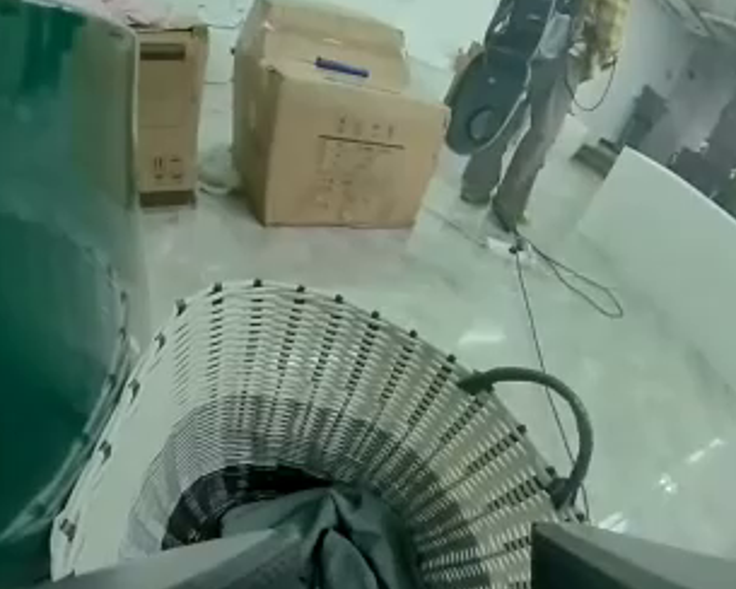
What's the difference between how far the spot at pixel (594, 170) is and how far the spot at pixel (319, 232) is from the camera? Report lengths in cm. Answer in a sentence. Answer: Seen from the camera, the spot at pixel (594, 170) lies further off than the spot at pixel (319, 232) by about 323 centimetres.
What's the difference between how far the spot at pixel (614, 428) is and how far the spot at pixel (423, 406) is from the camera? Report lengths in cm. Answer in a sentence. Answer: Seen from the camera, the spot at pixel (614, 428) lies further off than the spot at pixel (423, 406) by about 51 centimetres.
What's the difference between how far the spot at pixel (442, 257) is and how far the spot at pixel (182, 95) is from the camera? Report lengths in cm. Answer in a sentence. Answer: Seen from the camera, the spot at pixel (442, 257) lies further off than the spot at pixel (182, 95) by about 40 centimetres.
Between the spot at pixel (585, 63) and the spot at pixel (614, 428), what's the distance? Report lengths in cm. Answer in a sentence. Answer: The spot at pixel (614, 428) lies at a distance from the spot at pixel (585, 63) of about 148 centimetres.
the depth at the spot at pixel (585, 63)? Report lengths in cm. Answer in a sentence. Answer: The camera is separated from the spot at pixel (585, 63) by 130 centimetres.
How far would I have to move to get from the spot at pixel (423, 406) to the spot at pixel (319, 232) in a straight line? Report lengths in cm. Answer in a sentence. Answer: The spot at pixel (319, 232) lies at a distance from the spot at pixel (423, 406) of about 99 centimetres.
